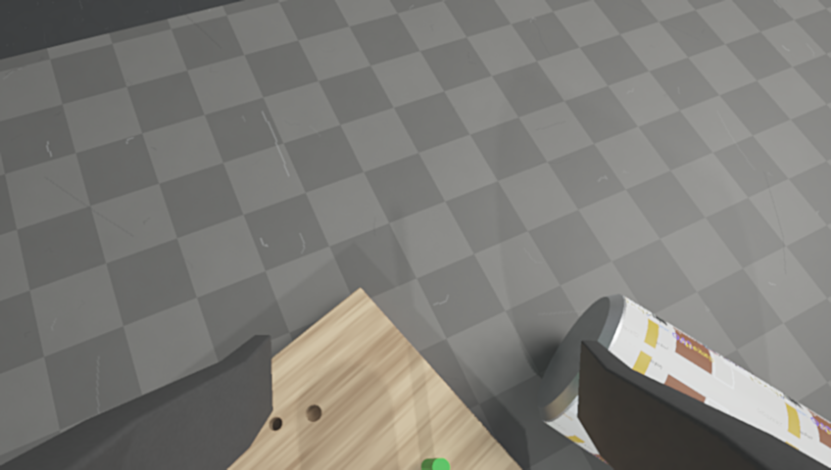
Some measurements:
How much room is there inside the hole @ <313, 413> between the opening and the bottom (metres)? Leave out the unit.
0.007
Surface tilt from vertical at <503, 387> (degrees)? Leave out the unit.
90
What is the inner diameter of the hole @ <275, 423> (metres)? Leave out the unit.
0.006
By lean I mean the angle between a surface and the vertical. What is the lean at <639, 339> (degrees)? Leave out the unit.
79
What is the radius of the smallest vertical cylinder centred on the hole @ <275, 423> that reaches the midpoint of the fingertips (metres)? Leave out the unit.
0.053
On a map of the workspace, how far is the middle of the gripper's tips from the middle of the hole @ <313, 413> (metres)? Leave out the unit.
0.037
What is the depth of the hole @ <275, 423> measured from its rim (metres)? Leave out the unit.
0.010
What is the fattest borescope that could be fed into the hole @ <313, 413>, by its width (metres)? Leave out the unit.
0.007
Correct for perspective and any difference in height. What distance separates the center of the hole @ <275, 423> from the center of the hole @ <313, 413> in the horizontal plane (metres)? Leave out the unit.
0.017
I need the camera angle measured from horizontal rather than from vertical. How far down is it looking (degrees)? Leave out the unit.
65
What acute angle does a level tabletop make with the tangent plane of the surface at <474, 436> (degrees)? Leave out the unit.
0
